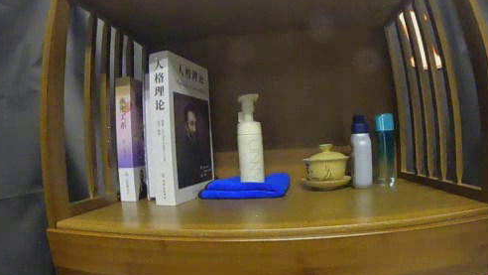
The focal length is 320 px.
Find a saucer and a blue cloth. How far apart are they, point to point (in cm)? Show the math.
Saucer: pixel (338, 183), depth ≈ 48.8 cm
Blue cloth: pixel (228, 188), depth ≈ 50.7 cm
Gap in the image plane ≈ 17.5 cm
Depth gap = 50.7 - 48.8 = 1.9 cm
Straight-line distance = sqrt(gap in the image plane^2 + depth gap^2) = sqrt(17.5^2 + 1.9^2) = 17.6 cm
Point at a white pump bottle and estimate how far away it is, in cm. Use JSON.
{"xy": [250, 128], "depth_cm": 53.5}
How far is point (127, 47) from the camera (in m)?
0.589
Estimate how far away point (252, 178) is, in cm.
53.4
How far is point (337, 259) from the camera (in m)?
0.268
